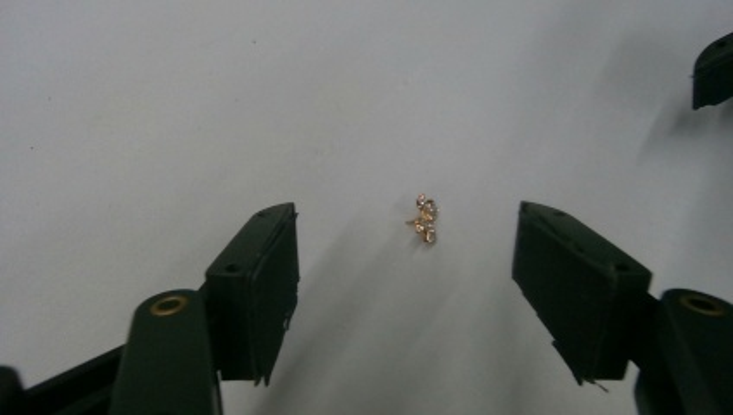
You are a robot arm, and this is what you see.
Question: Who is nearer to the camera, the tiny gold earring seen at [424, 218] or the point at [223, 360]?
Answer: point at [223, 360]

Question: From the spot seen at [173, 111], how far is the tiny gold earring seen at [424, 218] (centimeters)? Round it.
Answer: 11

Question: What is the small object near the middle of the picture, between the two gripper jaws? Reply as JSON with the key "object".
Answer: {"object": "gold earring"}

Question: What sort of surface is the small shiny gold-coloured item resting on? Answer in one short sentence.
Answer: The small shiny gold-coloured item is on a plain whitish surface.

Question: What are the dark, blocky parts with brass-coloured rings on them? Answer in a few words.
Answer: Robot gripper fingers

